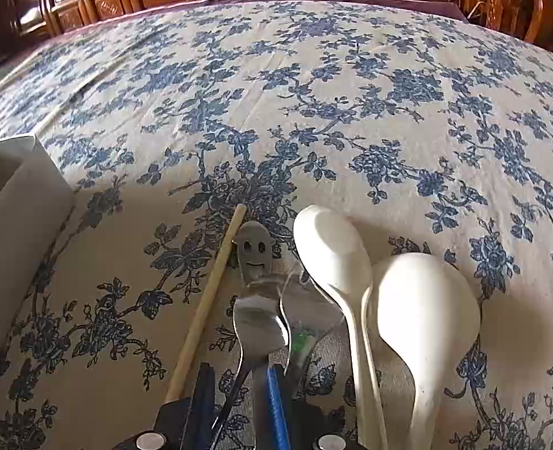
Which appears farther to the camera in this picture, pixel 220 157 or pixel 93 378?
pixel 220 157

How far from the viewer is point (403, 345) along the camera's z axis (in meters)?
0.12

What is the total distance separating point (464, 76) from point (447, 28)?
17.8 centimetres

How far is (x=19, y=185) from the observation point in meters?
0.16

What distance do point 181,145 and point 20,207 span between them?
0.12 meters

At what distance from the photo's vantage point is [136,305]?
0.514ft

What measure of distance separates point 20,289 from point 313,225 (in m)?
0.17

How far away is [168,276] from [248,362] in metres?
0.06

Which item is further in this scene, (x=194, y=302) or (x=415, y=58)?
(x=415, y=58)

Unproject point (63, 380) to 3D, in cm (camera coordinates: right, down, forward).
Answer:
(-10.2, 7.1, 13.2)

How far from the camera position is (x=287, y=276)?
0.16 m

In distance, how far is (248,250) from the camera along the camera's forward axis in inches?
6.77

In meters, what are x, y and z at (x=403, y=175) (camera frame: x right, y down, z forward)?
(0.076, -0.031, 0.199)

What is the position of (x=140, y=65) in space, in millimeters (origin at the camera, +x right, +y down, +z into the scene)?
(-150, -194, 359)

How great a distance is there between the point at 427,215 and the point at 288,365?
0.11 m

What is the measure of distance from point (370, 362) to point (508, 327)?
0.08m

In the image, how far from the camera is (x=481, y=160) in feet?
0.68

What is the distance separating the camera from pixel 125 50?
1.346 feet

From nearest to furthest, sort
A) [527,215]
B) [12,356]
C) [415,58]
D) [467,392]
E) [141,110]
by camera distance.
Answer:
1. [467,392]
2. [12,356]
3. [527,215]
4. [141,110]
5. [415,58]

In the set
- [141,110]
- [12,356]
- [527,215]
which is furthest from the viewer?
[141,110]

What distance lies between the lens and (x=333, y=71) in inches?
11.48

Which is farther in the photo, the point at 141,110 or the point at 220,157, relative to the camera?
the point at 141,110

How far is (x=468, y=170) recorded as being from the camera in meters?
0.20
